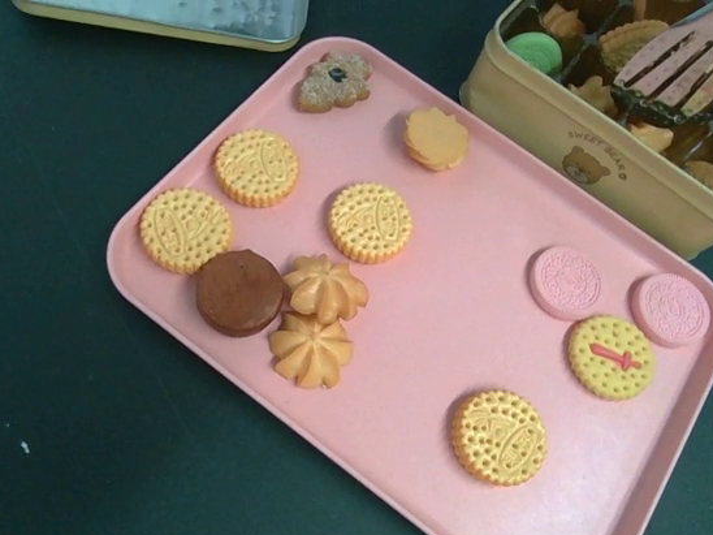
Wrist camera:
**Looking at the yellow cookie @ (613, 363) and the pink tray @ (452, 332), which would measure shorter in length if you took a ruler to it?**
the yellow cookie

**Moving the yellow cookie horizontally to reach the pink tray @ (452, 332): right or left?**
left

